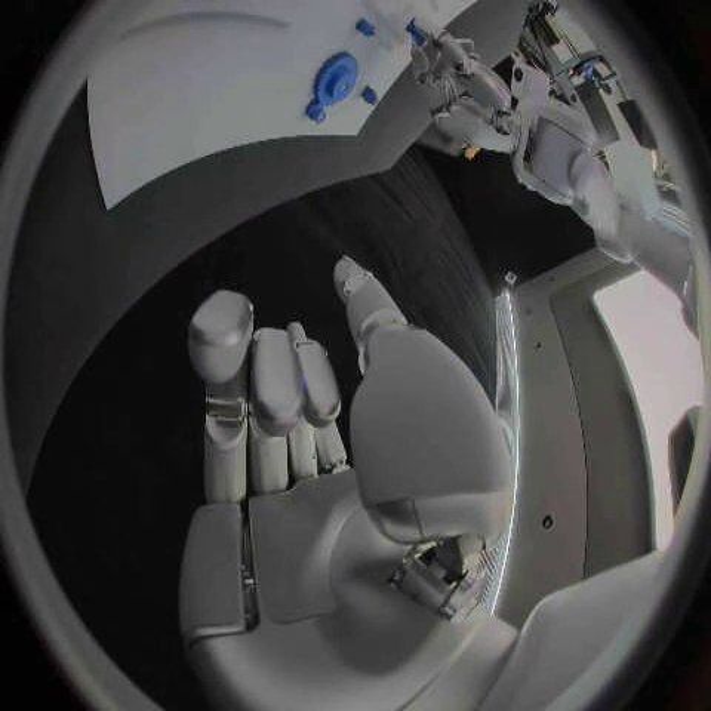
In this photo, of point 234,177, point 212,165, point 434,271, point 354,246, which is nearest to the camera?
point 212,165

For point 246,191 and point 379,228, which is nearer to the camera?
point 246,191

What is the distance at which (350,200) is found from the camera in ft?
3.100

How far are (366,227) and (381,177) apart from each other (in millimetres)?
475

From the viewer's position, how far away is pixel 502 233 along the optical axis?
1.997 m

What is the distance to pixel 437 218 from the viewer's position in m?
1.580

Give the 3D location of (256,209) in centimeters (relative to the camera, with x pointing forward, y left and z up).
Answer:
(28.1, 15.6, 19.6)

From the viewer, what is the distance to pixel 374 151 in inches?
16.65

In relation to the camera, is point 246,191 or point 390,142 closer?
point 246,191

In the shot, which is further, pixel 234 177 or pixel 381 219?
pixel 381 219

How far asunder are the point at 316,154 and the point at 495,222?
2.801 meters

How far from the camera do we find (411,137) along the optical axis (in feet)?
1.564

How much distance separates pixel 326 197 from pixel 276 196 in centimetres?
67.5

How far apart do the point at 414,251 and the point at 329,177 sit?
1.002 meters

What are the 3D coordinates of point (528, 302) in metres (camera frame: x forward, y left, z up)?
(2.037, -2.419, 0.569)

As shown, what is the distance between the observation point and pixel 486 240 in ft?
6.992

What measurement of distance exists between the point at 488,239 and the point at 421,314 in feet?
6.496

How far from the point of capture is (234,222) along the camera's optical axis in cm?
25.8

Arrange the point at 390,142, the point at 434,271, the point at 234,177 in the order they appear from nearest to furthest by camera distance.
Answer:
the point at 234,177 < the point at 390,142 < the point at 434,271

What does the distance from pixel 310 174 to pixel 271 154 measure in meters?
0.134

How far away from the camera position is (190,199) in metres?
0.152

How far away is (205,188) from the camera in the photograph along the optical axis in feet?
0.526

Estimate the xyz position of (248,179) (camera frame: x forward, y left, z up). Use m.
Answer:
(0.209, 0.137, 0.189)
